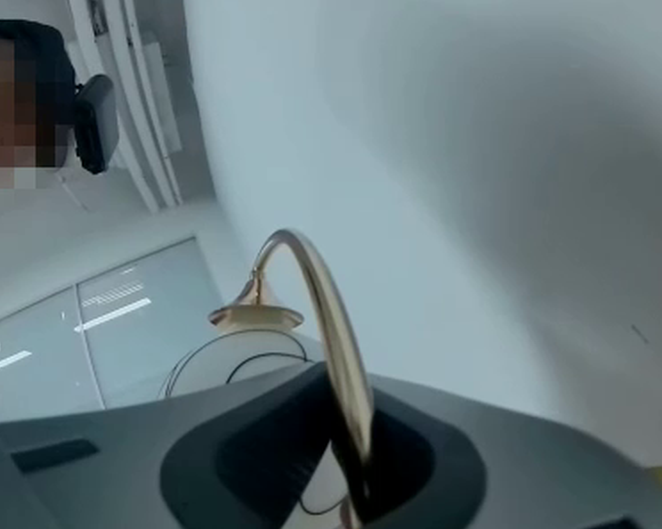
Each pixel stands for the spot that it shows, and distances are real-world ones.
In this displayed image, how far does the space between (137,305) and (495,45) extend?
245.2 centimetres

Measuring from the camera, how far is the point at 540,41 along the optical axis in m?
0.114

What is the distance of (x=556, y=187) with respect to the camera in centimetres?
15.9

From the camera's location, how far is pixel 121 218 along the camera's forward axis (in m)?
2.068

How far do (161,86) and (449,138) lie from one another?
76.34 inches

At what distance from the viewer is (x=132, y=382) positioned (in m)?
1.661

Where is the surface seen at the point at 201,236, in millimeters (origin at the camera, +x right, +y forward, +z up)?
(-1127, 2209, 233)

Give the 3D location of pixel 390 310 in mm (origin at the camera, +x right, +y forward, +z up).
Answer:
(103, 460, -81)

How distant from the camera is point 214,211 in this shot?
91.42 inches

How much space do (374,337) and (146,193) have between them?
2270 millimetres

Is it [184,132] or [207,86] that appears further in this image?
[184,132]

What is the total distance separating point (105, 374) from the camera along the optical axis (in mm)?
1616

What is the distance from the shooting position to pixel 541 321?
0.721 ft

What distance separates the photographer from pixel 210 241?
2210mm

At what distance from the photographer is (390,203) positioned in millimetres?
338

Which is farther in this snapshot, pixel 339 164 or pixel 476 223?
pixel 339 164

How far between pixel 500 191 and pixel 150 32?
2.051 metres

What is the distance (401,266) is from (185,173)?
263.3cm

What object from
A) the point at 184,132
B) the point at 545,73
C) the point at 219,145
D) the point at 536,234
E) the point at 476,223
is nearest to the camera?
the point at 545,73

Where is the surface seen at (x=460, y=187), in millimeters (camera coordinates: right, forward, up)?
(125, 237, 72)

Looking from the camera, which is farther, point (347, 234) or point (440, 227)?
point (347, 234)

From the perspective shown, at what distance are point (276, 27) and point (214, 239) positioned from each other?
207.4 cm

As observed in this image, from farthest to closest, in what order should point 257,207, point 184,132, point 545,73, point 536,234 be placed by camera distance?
point 184,132, point 257,207, point 536,234, point 545,73
